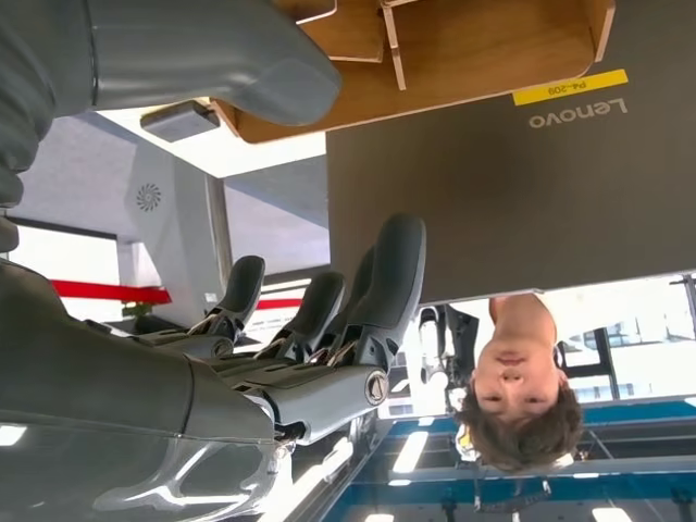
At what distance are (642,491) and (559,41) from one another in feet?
14.98

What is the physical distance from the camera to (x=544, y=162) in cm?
31.8

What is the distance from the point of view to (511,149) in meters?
0.33

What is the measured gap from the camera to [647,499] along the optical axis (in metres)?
3.70

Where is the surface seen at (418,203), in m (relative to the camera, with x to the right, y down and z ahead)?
(0.049, -0.040, 0.333)

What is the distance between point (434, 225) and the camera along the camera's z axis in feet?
1.06

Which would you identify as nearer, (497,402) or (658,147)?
(658,147)

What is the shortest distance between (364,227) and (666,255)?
0.610ft

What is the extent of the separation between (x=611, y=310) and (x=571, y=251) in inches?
27.00

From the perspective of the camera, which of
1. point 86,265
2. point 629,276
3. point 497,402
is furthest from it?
point 86,265

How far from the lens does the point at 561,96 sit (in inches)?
13.08

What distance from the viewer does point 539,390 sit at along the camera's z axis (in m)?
0.80

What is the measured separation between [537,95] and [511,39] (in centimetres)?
9.9

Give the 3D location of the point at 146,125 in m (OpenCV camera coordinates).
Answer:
(-0.221, -0.148, 0.507)

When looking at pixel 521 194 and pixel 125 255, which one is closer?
pixel 521 194

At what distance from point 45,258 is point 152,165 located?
2201 millimetres

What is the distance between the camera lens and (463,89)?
253 mm

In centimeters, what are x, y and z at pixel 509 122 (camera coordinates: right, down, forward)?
(11.5, -9.9, 33.6)

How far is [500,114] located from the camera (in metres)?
0.34

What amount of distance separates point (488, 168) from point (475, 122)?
4.0 cm

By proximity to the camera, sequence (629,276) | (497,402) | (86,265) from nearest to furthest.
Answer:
(629,276) < (497,402) < (86,265)

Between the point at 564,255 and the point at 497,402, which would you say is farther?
the point at 497,402

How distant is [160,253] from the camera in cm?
149.4
